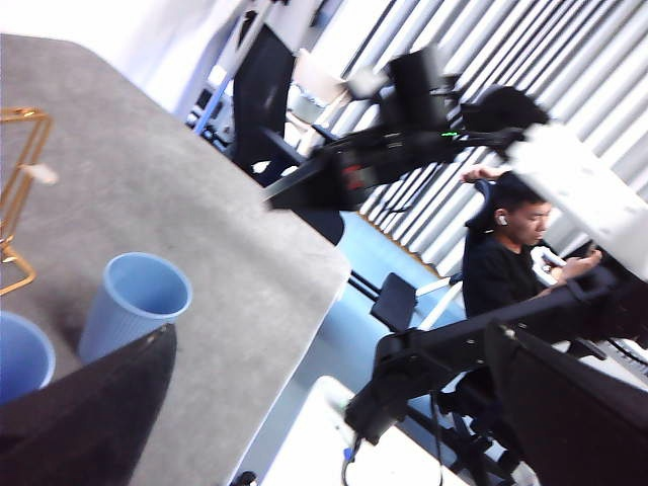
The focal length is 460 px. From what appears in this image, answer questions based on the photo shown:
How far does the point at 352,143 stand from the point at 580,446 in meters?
0.35

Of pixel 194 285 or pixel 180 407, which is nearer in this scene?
pixel 180 407

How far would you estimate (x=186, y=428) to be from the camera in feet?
1.56

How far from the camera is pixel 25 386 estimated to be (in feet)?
1.11

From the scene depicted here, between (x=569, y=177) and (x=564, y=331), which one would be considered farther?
(x=564, y=331)

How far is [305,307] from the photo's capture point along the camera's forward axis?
77.7 centimetres

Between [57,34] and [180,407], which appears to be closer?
[180,407]

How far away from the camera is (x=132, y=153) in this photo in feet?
2.63

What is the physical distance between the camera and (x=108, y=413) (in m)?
0.10

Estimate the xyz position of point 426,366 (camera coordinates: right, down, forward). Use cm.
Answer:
(11.6, 14.9, 56.1)

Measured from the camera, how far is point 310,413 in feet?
1.96

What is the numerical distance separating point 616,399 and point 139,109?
3.317ft

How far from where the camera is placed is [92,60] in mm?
981

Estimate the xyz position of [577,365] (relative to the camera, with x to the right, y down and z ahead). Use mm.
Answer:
(54, 27, 102)

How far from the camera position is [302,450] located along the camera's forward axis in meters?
0.54

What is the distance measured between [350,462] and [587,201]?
39.9cm

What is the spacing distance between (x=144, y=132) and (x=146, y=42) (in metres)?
0.47
